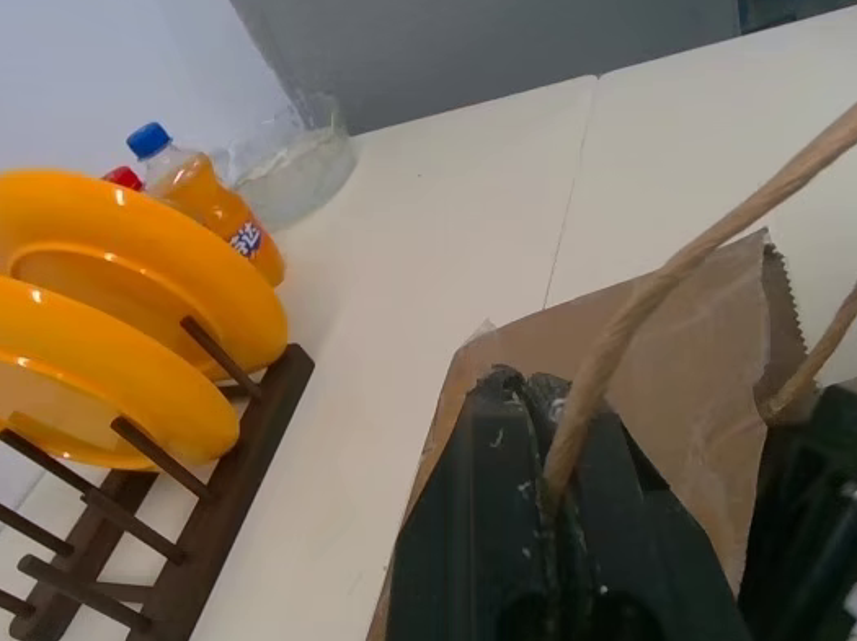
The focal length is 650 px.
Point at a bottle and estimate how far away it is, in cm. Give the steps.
Pixel: (178, 175)
Edges: (128, 137), (276, 247)
Span in pixels = √((276 − 128)² + (247 − 137)²) = 184 px
Physical span ≈ 14.2 cm
Depth = focal length × physical span ÷ span in pixels = 650 × 14.2 ÷ 184 = 50.2 cm
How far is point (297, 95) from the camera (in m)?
0.85
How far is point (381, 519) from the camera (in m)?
0.35
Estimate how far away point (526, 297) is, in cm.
42.0
